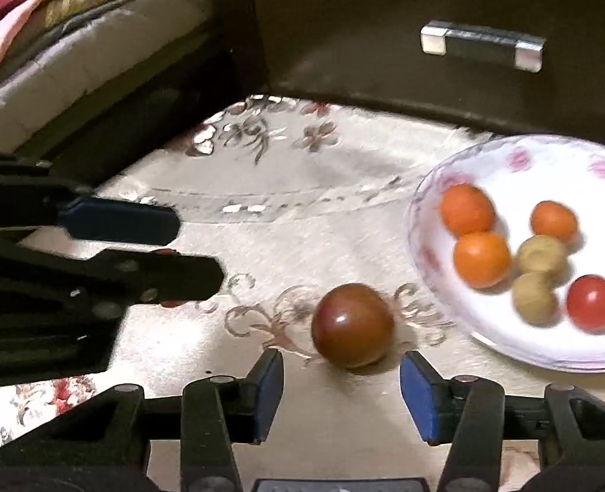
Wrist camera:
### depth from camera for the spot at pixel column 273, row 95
450 millimetres

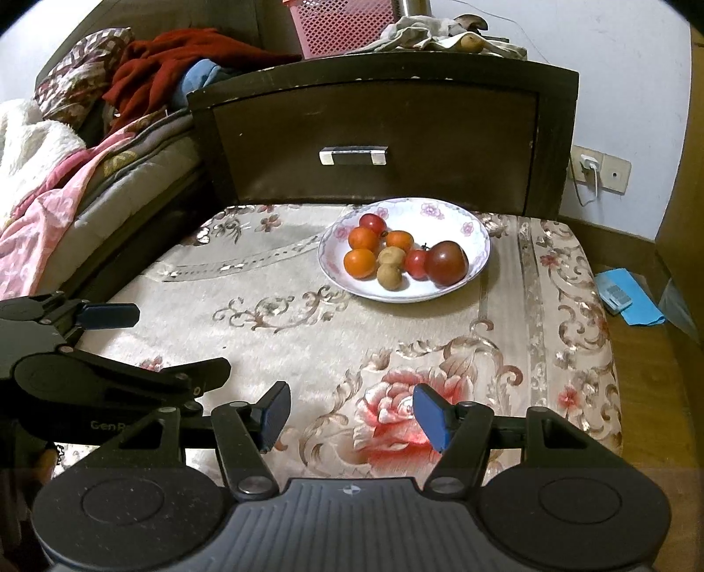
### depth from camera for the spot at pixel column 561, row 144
286 millimetres

